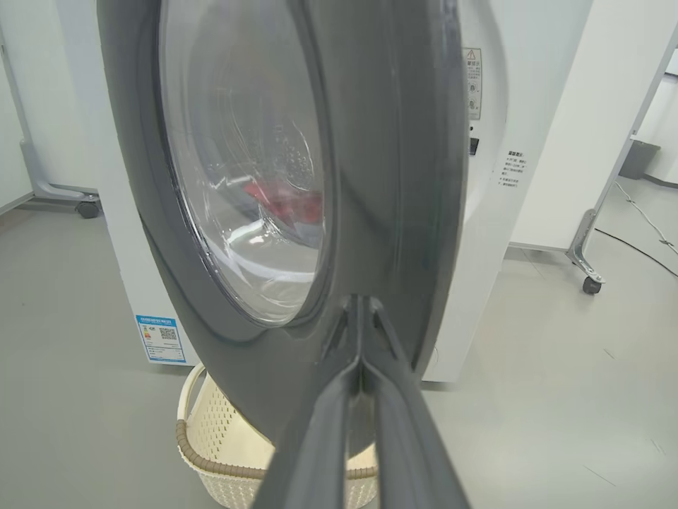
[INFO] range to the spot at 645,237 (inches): 54.9
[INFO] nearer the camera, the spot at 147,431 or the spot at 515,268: spot at 147,431
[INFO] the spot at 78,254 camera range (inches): 30.4
